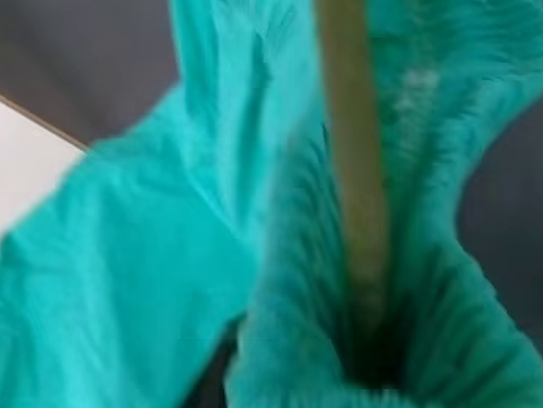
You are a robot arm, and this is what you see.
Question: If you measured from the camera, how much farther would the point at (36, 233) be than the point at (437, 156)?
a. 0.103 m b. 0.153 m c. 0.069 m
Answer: b.

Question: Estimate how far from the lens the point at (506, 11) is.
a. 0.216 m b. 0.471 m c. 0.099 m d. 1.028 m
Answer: c.

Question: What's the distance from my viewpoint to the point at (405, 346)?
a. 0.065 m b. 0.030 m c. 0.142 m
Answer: a.

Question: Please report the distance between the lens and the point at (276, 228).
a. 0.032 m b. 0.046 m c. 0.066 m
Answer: c.

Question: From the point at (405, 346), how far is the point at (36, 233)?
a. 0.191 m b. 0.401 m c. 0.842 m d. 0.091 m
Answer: a.

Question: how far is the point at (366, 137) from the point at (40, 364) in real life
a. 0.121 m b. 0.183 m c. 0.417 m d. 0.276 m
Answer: b.

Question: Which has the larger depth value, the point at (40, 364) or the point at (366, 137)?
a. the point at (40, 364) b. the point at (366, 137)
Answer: a.

